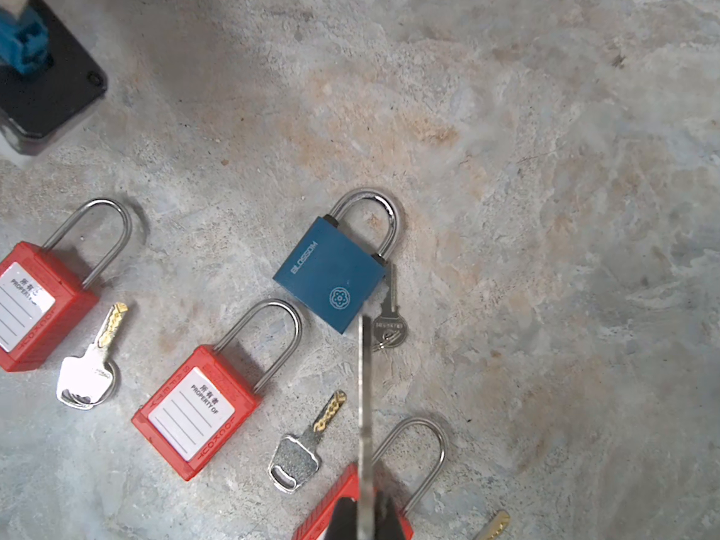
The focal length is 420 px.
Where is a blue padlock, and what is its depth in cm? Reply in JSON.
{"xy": [330, 272], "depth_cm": 21.2}
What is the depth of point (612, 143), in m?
0.25
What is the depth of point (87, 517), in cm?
20.8
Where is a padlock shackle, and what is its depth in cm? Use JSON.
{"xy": [99, 201], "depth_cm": 21.7}
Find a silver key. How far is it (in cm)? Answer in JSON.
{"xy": [87, 382], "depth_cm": 21.2}
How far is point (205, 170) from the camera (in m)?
0.23
